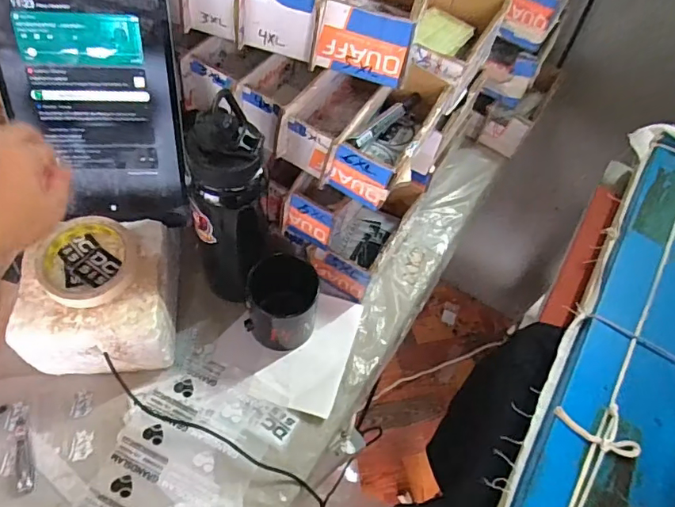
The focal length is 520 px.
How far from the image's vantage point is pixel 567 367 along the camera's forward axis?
0.467 meters

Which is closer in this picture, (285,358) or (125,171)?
(125,171)

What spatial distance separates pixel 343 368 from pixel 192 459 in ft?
0.627

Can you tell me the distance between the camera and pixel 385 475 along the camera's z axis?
1.244 m

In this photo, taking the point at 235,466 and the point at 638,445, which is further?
the point at 235,466

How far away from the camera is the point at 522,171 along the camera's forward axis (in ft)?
3.918

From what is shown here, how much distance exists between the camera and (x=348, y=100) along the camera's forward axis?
0.628 meters

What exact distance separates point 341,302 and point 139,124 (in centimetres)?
31.5

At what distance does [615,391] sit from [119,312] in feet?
1.526

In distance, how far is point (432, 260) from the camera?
717mm

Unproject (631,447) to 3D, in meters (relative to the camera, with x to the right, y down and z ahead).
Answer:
(0.237, 0.157, 0.417)

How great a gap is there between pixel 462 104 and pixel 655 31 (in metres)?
0.388

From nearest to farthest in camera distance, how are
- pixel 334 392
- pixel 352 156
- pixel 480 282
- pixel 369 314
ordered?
1. pixel 352 156
2. pixel 334 392
3. pixel 369 314
4. pixel 480 282

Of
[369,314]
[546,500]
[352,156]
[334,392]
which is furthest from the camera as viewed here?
[369,314]

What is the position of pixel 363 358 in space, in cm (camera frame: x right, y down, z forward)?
(3.1, 12.8, 63.0)

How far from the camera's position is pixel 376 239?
0.685 metres

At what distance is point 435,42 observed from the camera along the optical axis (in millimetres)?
662

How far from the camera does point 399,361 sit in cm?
137.8

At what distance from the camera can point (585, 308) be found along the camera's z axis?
501 mm

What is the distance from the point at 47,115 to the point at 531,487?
551mm

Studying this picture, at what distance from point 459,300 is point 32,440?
3.874 ft

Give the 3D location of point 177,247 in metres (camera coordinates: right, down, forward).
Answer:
(-0.207, -0.008, 0.667)

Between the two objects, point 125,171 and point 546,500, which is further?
point 125,171
